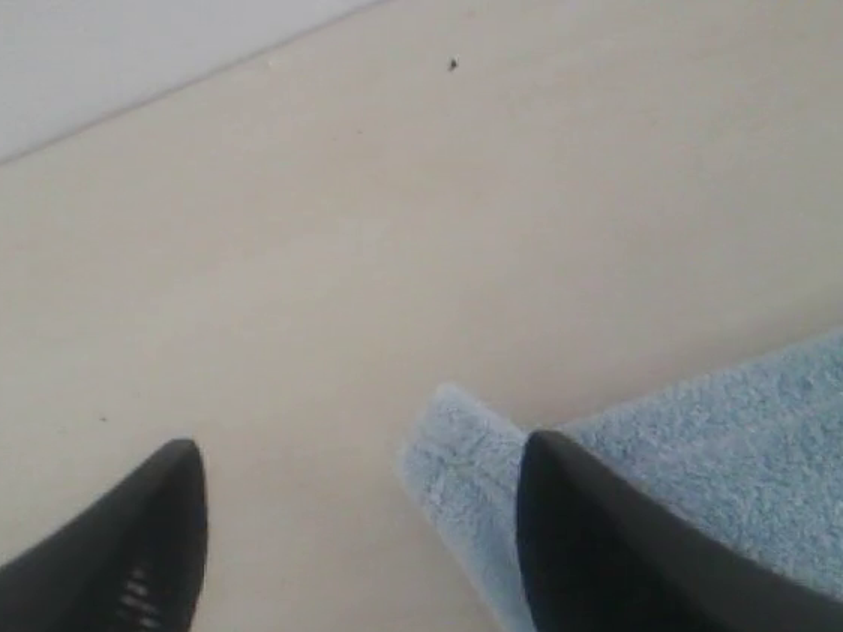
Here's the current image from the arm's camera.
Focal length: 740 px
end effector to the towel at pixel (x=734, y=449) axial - 92mm
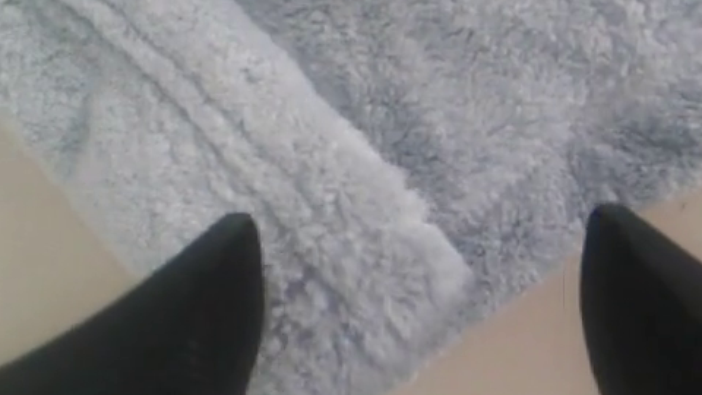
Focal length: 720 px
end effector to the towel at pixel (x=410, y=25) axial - 43mm
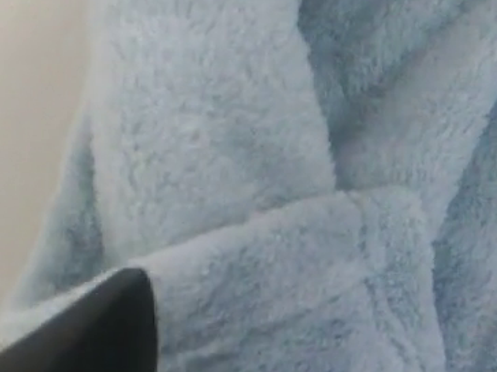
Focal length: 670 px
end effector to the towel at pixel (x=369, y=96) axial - 93mm
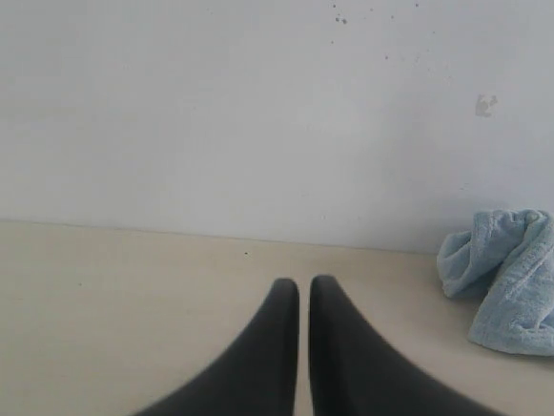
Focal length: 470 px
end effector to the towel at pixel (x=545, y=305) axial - 315mm
